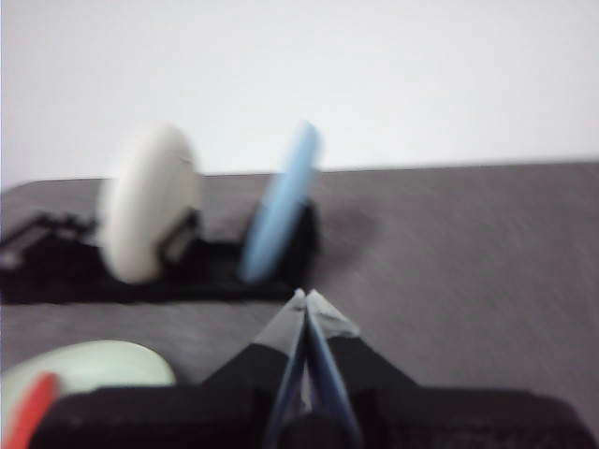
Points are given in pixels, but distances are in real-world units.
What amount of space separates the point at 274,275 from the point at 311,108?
39.6 cm

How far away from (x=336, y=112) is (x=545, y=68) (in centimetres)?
33.5

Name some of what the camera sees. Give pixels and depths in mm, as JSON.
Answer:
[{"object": "blue plate", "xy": [280, 201], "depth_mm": 399}, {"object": "green plate", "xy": [85, 374], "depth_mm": 415}]

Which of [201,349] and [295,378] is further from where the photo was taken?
[201,349]

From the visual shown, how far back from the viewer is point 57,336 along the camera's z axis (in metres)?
0.483

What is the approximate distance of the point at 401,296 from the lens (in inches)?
18.25

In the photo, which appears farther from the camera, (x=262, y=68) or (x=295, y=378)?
(x=262, y=68)

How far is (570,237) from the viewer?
516 millimetres

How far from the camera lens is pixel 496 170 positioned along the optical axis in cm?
71.2

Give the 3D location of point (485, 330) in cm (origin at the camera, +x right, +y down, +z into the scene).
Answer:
(17.0, 10.3, 40.3)

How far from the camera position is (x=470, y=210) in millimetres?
606

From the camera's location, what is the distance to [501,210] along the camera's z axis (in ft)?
1.949

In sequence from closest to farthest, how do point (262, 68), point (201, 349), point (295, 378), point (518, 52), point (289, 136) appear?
point (295, 378) < point (201, 349) < point (518, 52) < point (262, 68) < point (289, 136)

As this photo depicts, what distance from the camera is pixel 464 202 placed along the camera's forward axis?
62.8cm

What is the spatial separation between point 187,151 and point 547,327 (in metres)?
0.425

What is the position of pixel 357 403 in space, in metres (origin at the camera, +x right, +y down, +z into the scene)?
(0.008, 0.030, 0.070)

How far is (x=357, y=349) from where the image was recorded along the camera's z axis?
0.312 feet

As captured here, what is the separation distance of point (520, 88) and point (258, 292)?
1.750 feet
